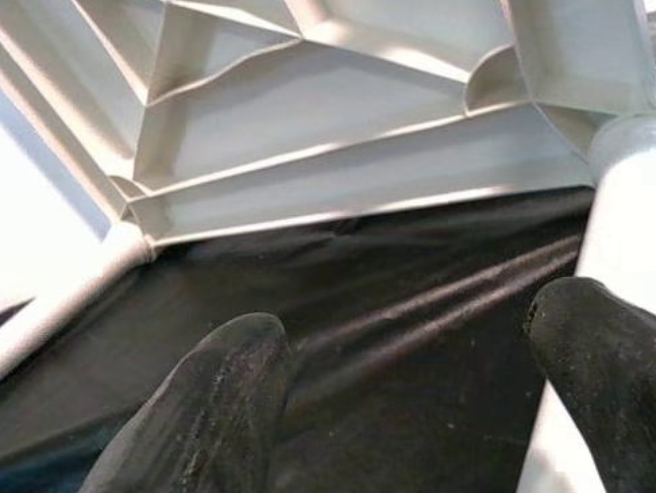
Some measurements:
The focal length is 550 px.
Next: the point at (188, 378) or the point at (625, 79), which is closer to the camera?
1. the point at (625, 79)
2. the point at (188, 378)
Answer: 2
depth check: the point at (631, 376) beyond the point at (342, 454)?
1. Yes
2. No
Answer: 2
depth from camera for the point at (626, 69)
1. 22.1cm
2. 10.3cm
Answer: 1
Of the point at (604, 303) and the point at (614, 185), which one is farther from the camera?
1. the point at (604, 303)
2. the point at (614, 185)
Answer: 2
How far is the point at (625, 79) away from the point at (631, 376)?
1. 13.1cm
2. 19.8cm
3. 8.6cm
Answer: 2
